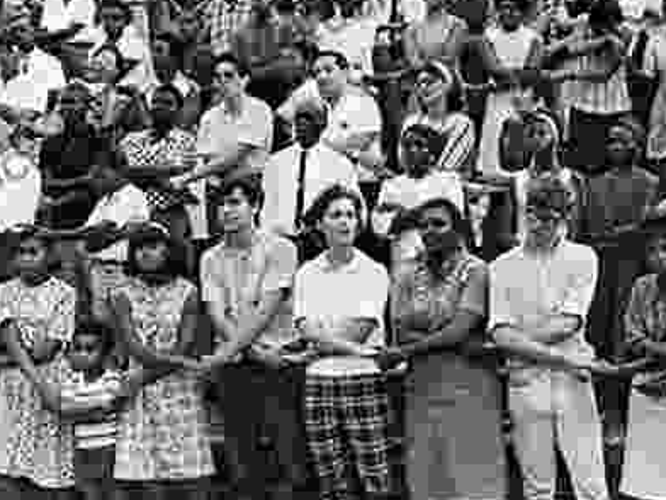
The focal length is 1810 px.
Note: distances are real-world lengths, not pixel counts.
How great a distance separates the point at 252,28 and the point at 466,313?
620cm

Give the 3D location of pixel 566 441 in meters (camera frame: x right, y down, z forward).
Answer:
(1.24, 1.01, 9.53)

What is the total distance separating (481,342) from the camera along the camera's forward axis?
9.74 metres

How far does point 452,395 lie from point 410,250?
115cm

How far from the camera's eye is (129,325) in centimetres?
1037

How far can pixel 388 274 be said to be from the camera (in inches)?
409

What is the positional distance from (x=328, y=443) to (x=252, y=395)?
0.98 metres

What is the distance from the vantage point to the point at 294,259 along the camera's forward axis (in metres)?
10.3

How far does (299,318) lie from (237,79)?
3454 millimetres

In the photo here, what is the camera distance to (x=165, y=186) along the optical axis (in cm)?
1243

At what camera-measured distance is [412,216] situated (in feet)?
33.6

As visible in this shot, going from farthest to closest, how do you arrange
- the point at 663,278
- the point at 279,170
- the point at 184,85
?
the point at 184,85 > the point at 279,170 > the point at 663,278

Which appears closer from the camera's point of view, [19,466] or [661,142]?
[19,466]

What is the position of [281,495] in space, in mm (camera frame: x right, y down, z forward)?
(-302, 1435, 10613)

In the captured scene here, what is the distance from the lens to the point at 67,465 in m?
10.8

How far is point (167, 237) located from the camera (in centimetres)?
1048

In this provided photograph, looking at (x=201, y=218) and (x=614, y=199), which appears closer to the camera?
(x=614, y=199)

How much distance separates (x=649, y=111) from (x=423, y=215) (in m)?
4.51

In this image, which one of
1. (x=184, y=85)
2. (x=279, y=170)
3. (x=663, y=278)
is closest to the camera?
(x=663, y=278)

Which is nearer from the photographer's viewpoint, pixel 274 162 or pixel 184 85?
pixel 274 162

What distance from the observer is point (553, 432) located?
31.5 feet

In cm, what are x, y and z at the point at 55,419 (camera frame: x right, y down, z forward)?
(-165, 100, 1082)

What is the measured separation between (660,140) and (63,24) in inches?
345
